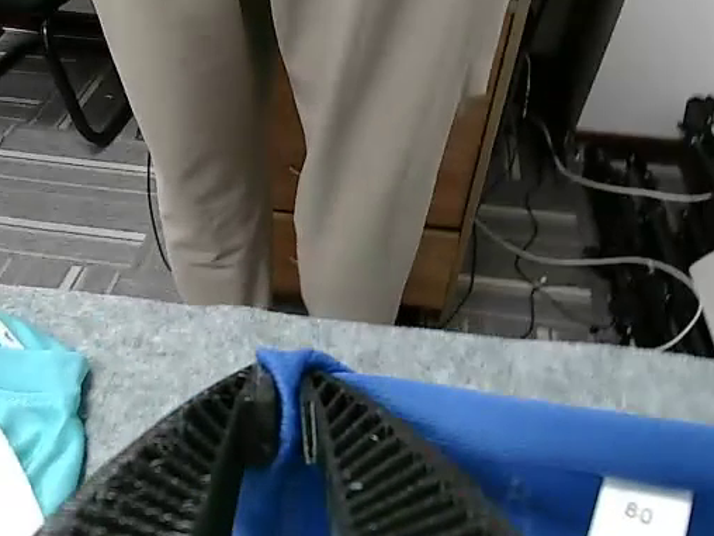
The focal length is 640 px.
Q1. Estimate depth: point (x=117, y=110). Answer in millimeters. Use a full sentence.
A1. Point (x=117, y=110) lies at roughly 1384 millimeters from the camera.

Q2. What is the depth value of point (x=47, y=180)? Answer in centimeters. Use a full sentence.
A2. The camera sees point (x=47, y=180) at a depth of 124 centimeters.

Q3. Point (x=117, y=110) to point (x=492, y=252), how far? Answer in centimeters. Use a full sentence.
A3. A string stretched from point (x=117, y=110) to point (x=492, y=252) would measure 86 centimeters.

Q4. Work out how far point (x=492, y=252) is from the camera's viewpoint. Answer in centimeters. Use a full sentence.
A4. The camera sees point (x=492, y=252) at a depth of 115 centimeters.

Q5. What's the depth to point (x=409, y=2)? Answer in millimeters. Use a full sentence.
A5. Seen from the camera, point (x=409, y=2) lies at a depth of 436 millimeters.

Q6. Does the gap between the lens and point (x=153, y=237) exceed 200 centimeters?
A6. no

